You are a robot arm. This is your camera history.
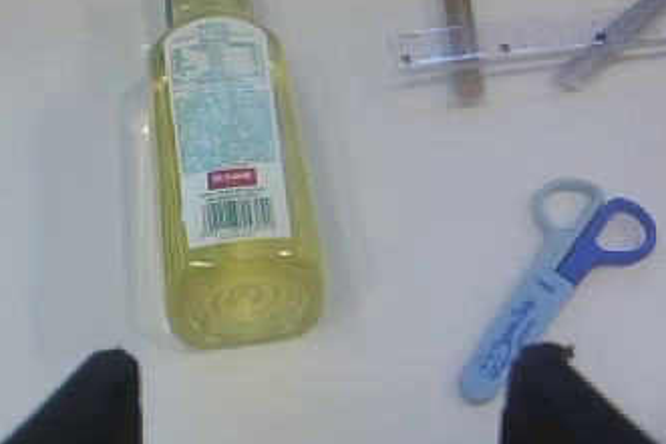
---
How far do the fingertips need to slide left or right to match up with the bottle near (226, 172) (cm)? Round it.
left: 3

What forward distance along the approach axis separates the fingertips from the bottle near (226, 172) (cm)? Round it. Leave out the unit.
24

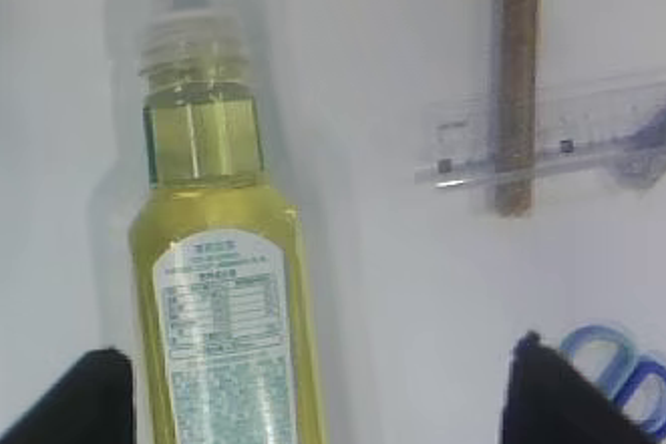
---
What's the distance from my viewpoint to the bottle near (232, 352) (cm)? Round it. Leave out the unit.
32

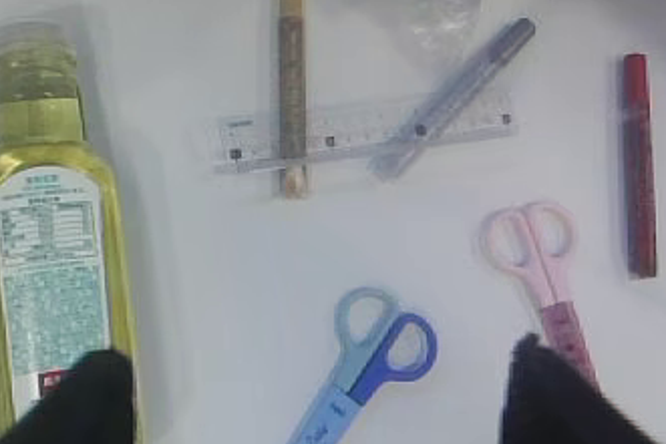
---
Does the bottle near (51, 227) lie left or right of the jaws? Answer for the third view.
left

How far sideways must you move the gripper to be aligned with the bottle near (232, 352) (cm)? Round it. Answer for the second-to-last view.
left: 3

